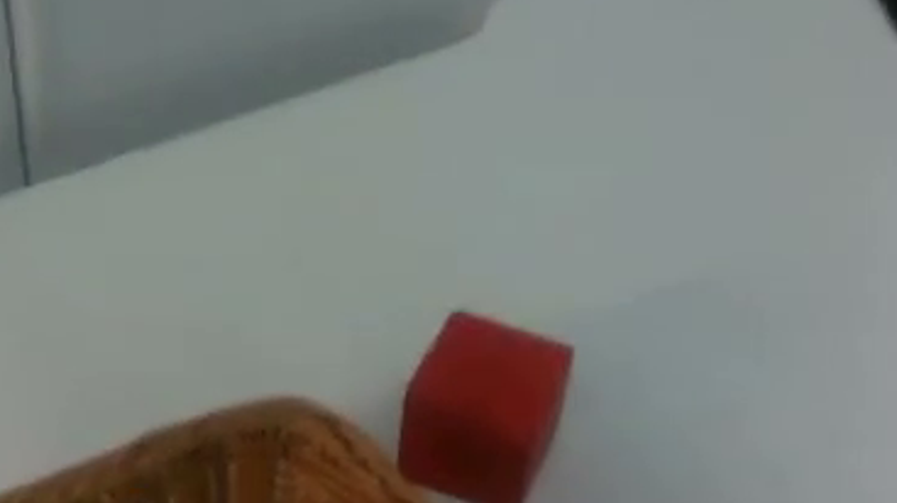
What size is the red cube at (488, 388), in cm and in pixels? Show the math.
Physical span ≈ 6.5 cm
Edges: (450, 493), (511, 328)
Apparent span = sqrt((511 - 450)^2 + (493 - 328)^2) = 176 px
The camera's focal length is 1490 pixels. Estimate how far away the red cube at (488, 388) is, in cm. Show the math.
Depth = focal length * physical span / apparent span = 1490 * 6.5 / 176 = 55.0 cm
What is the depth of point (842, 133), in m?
0.748
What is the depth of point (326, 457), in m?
0.502
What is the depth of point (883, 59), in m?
0.800
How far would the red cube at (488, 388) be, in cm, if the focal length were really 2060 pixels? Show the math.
Depth = focal length * physical span / apparent span = 2060 * 6.5 / 176 = 76.1 cm
